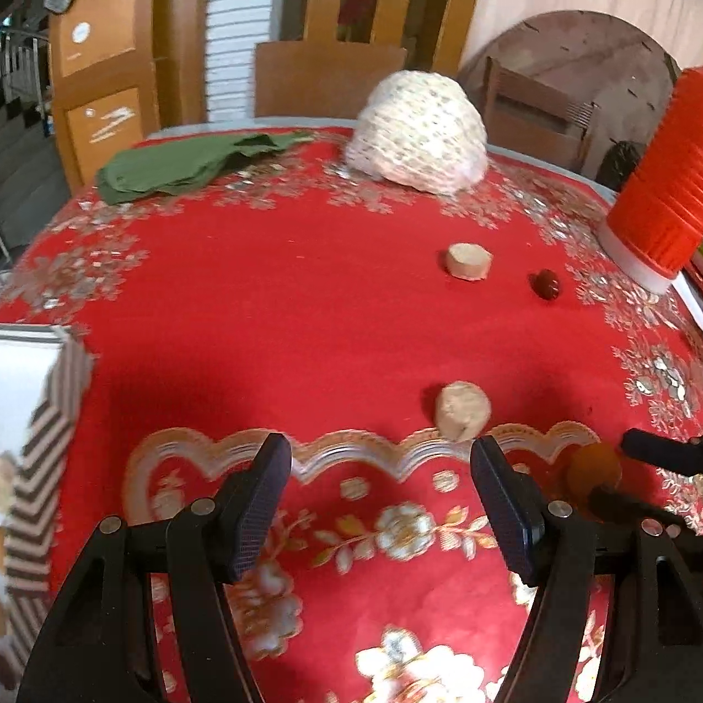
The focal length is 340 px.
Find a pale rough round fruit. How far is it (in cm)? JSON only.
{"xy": [461, 404], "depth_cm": 16.7}
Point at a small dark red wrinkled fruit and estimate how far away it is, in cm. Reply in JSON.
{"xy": [544, 284], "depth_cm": 25.0}
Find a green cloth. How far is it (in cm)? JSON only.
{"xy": [177, 165], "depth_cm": 27.1}
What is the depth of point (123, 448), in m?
0.137
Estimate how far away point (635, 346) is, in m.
0.246
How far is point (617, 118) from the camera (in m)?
0.733
